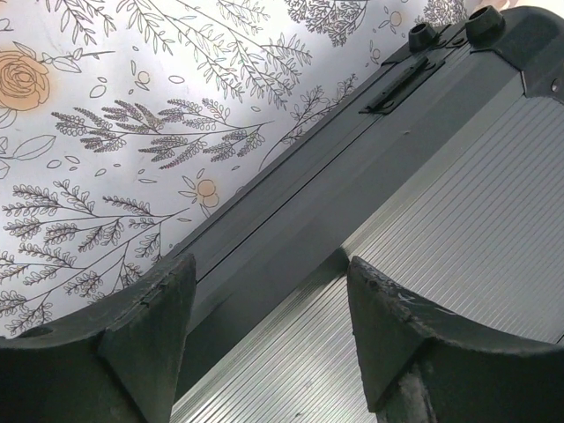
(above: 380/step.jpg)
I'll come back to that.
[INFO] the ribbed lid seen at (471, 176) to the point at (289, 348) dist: 110 mm
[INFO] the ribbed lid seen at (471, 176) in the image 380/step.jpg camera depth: 170 mm
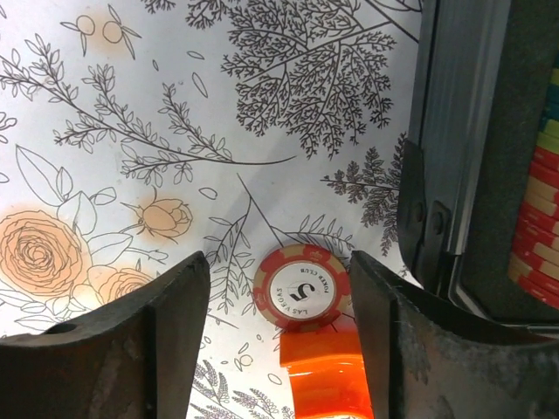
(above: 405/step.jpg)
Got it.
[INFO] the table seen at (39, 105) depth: 135 mm
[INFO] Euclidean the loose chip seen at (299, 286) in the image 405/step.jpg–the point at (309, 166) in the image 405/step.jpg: 51 mm
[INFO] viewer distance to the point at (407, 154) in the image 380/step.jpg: 158 mm
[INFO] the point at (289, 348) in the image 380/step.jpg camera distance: 151 mm
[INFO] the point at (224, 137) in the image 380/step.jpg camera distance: 218 mm
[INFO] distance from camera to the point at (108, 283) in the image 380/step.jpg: 210 mm
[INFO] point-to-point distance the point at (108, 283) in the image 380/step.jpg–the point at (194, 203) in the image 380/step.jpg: 66 mm
